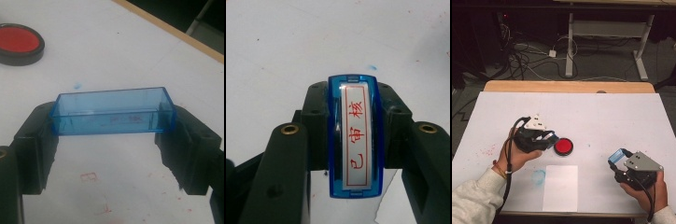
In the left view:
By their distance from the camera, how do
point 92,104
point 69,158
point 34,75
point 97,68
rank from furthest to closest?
point 97,68 > point 34,75 > point 69,158 > point 92,104

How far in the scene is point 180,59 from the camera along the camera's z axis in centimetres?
35.1

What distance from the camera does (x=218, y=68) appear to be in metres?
0.371

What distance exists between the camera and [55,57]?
24.8cm

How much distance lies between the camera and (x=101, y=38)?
1.032 ft

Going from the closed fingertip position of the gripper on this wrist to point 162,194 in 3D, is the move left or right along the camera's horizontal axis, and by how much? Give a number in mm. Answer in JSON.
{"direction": "right", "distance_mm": 45}

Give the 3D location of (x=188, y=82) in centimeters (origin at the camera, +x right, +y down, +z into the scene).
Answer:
(11.0, -4.3, 30.9)

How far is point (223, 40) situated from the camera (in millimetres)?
1458

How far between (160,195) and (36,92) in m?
0.152

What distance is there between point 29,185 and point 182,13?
1.708 m

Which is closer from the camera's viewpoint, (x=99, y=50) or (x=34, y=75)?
(x=34, y=75)

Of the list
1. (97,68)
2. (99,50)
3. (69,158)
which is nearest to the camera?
(69,158)

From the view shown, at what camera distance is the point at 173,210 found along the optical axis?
170 millimetres

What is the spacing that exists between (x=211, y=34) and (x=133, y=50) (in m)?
1.395

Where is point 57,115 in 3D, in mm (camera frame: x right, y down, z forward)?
(-21, 1, 78)

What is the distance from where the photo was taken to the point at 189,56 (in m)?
0.367

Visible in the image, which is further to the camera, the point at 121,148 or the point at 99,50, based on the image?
the point at 99,50

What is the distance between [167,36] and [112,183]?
1.063ft

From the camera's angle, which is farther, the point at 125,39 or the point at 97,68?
the point at 125,39

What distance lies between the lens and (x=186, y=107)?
0.267 meters

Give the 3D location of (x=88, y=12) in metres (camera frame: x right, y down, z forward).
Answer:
(-0.043, -0.178, 0.360)

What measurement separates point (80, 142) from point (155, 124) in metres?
0.116

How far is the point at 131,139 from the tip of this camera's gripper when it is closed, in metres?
0.096

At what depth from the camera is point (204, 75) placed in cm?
34.0

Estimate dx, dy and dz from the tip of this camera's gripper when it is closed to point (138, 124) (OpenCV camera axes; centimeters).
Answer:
(1.2, -0.2, -3.7)

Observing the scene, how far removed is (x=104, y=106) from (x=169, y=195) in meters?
0.127

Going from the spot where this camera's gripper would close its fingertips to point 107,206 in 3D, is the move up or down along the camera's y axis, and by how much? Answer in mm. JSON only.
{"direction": "down", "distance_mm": 65}
